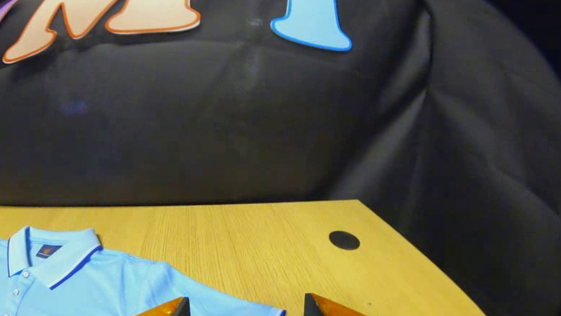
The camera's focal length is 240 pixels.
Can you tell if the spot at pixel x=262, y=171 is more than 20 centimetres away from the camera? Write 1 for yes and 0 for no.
1
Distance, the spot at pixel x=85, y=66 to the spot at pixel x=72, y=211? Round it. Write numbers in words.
Twenty-nine centimetres.
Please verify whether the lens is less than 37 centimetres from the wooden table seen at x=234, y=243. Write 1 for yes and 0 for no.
1
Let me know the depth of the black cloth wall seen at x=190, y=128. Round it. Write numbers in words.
Thirty-four centimetres.
